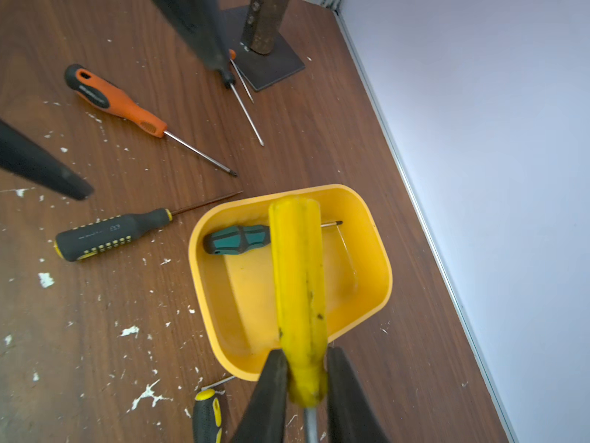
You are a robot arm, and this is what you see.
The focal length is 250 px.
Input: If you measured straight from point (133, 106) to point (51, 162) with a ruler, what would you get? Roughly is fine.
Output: The actual distance between point (133, 106) and point (51, 162) is close to 30 centimeters.
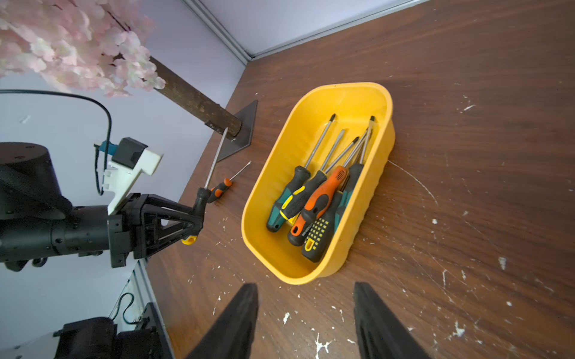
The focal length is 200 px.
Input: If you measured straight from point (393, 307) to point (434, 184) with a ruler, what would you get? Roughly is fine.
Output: The actual distance between point (393, 307) and point (434, 184) is close to 13 centimeters.
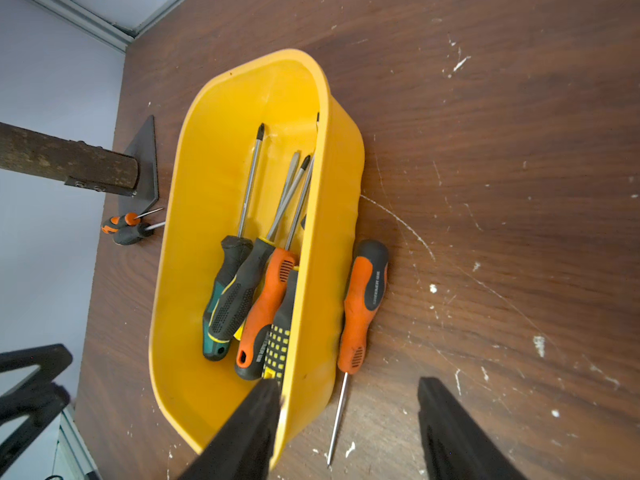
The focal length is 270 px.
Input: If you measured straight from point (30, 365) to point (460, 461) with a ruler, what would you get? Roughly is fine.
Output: The actual distance between point (30, 365) and point (460, 461) is close to 26 centimeters.
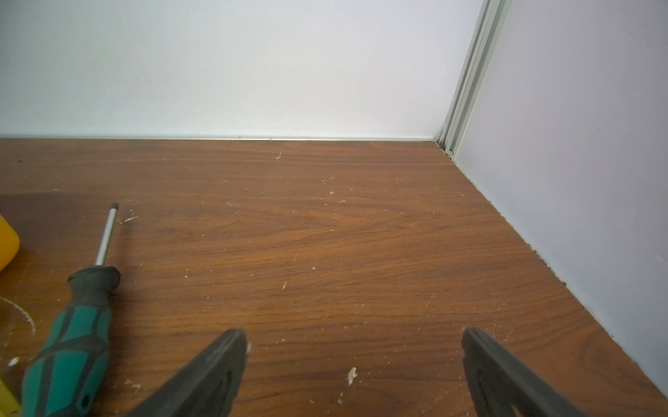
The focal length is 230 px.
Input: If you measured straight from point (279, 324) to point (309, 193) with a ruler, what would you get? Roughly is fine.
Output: The actual distance between point (279, 324) and point (309, 193) is close to 18 centimeters.
